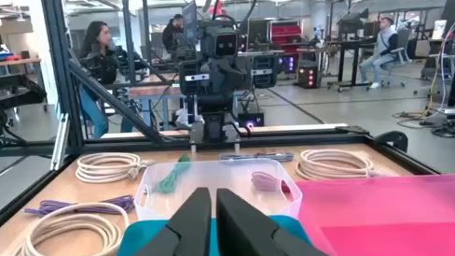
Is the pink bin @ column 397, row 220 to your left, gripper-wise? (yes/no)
no
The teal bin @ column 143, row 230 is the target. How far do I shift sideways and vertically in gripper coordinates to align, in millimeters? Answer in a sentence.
To center the teal bin @ column 143, row 230 on the tool axis, the gripper moves 59 mm left and 148 mm down.
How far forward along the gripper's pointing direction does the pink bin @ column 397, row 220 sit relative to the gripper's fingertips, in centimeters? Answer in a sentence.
To be level with the pink bin @ column 397, row 220, the gripper must still advance 26.0 cm.
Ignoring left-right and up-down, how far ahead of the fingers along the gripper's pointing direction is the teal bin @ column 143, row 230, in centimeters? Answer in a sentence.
Along the gripper's pointing direction, the teal bin @ column 143, row 230 lies ahead of the fingertips by 19.0 cm.
